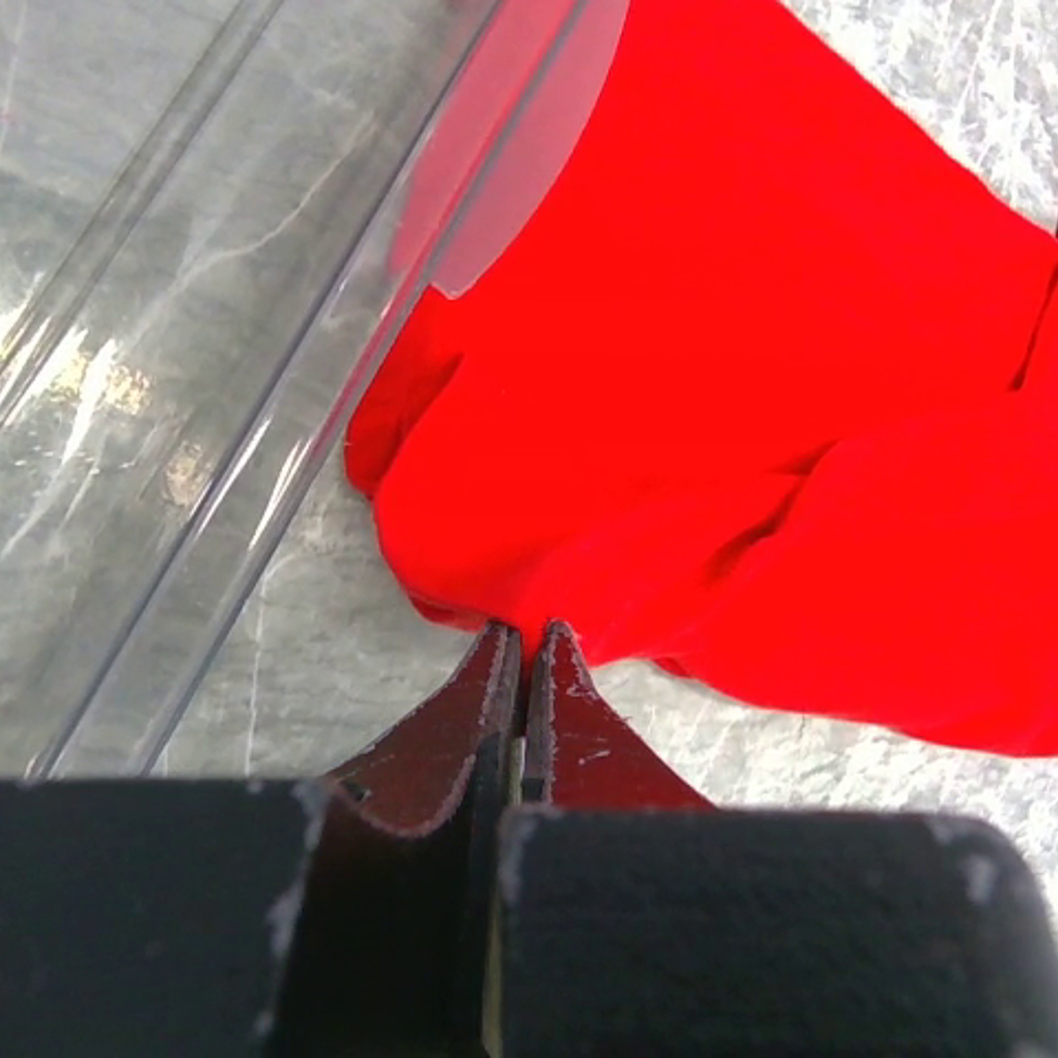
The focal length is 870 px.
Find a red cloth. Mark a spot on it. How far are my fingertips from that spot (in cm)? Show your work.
Where the fingertips would meet: at (535, 637), depth ≈ 14.9 cm
Red cloth: at (781, 417), depth ≈ 34.2 cm
Forward = object depth − fingertip depth = 34.2 − 14.9 = 19.3 cm
Right of the fingertips ≈ 9.0 cm
Down from the fingertips ≈ -6.4 cm
Distance = √(forward² + right² + down²) = √(19.3² + 9.0² + (-6.4)²) = 22.2 cm
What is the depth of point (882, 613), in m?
0.364
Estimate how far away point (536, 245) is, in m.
0.289
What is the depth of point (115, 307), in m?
0.231
